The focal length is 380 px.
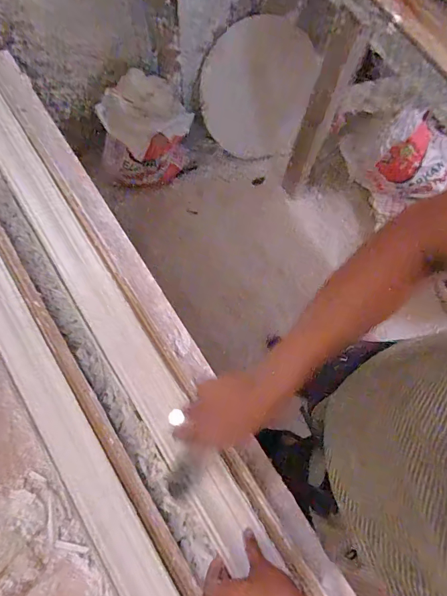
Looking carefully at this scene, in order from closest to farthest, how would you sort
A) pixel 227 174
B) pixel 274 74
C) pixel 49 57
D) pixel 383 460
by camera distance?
pixel 383 460 → pixel 49 57 → pixel 274 74 → pixel 227 174

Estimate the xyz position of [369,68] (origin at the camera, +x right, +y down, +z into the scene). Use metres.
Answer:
(0.394, -0.616, 1.061)

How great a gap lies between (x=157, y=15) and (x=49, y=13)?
1.067ft

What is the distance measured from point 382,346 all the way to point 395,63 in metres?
0.84

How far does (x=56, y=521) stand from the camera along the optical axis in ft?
1.84

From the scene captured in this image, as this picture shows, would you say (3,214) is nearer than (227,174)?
Yes

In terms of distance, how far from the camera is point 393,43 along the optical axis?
3.232 feet

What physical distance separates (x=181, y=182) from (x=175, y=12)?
22.92 inches

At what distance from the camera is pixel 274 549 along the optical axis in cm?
50.8

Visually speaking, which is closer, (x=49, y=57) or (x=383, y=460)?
(x=383, y=460)

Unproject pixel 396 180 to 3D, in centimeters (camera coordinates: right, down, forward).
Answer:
(69.9, -47.2, 156.8)

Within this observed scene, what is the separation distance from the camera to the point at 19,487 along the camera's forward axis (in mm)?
576

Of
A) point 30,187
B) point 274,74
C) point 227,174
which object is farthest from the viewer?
point 227,174

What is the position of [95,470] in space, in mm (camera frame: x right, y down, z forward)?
(-188, 255, 548)

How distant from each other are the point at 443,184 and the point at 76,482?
66.22 inches

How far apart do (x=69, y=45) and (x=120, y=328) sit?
1.16m

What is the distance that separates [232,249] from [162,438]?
1.33 m

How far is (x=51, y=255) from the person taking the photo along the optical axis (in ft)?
2.12

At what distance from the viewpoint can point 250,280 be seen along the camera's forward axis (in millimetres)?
1785

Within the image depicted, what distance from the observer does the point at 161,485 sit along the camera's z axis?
560mm

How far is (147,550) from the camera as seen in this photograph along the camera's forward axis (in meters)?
0.51

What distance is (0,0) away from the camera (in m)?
1.10

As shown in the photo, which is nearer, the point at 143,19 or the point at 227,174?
the point at 143,19
